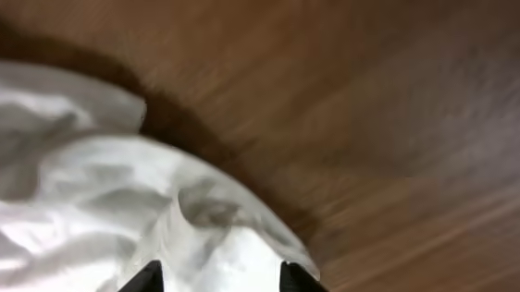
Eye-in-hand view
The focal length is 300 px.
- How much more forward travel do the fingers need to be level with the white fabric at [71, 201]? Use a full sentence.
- Along where the gripper points, the separation between its tips and the white fabric at [71, 201] is 4.8 centimetres.
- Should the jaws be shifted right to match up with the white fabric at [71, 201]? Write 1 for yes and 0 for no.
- 0
